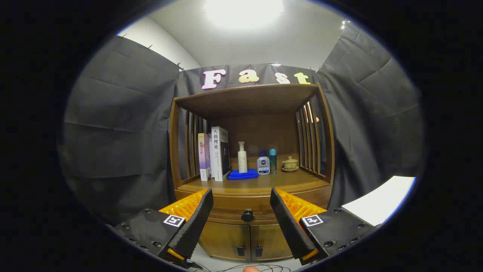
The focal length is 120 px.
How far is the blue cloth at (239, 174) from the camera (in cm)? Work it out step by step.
Physical span ≈ 13.0 cm
Edges: (228, 175), (257, 173)
Span in pixels = √((257 − 228)² + (175 − 173)²) = 29 px
Depth = focal length × physical span ÷ span in pixels = 120 × 13.0 ÷ 29 = 53.8 cm
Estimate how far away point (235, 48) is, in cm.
183.4
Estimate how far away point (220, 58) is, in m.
2.134
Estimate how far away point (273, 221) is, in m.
0.303
